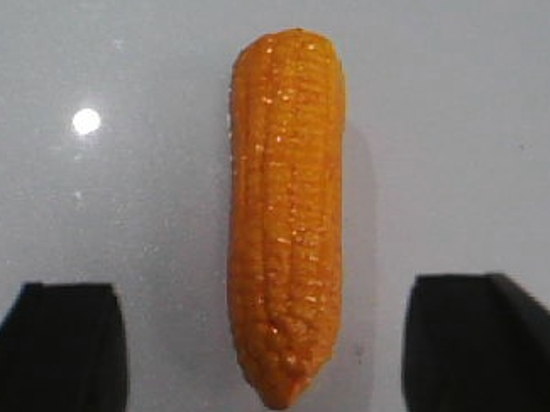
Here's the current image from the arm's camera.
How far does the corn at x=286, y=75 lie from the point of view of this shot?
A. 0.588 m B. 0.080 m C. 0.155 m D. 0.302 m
D

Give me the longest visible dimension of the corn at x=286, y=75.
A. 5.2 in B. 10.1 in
A

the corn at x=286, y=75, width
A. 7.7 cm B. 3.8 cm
B

